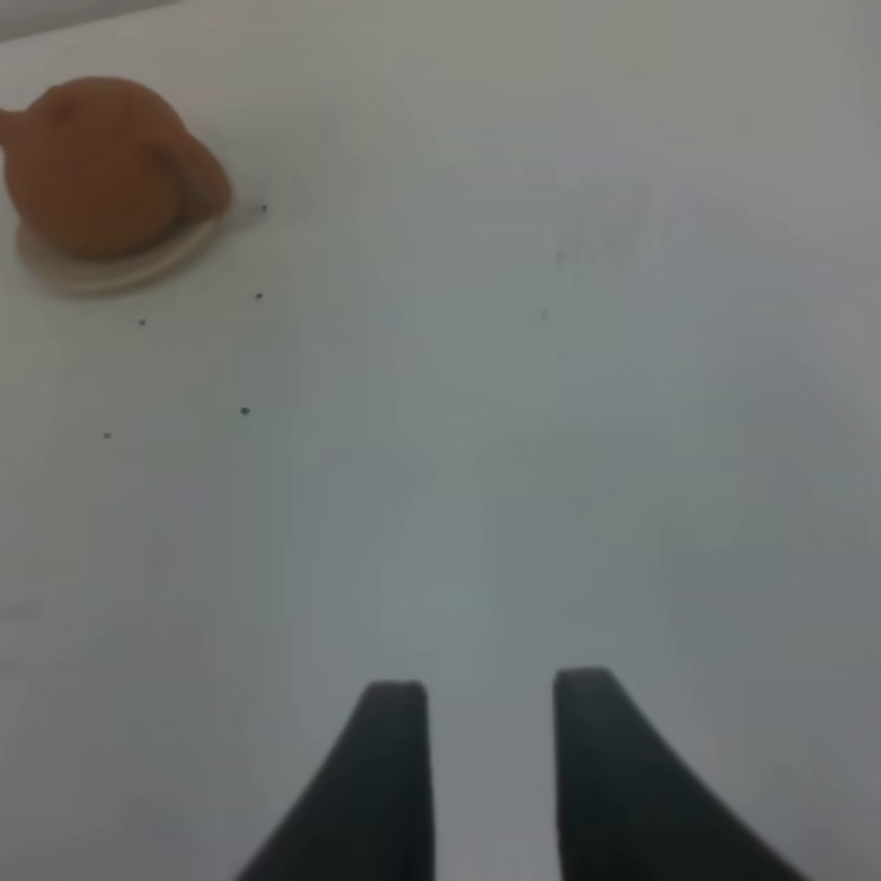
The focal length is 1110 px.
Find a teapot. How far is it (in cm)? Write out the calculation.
Pixel: (101, 166)
Opposite edges: (13, 201), (189, 132)
Size in pixels = sqrt((189 - 13)^2 + (201 - 132)^2) = 189 px
True size ≈ 8.6 cm
Distance = focal length * true size / size in pixels = 1110 * 8.6 / 189 = 50.5 cm
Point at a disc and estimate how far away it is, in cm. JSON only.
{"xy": [109, 276], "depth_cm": 54.2}
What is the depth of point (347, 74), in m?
0.618
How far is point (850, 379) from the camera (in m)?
0.428
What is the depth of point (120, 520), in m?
0.455
